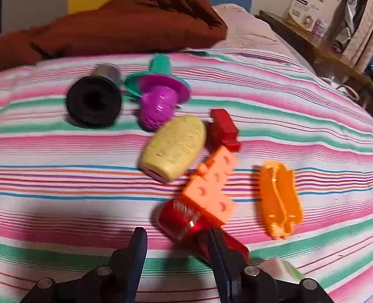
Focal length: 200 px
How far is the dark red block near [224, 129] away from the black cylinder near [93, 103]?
12.8 centimeters
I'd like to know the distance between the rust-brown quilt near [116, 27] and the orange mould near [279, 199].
32.7 centimeters
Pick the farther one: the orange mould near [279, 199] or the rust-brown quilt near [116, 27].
the rust-brown quilt
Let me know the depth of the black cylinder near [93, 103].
17.9 centimeters
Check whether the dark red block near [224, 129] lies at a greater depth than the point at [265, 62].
nope
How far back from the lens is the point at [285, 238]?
15.2 centimeters
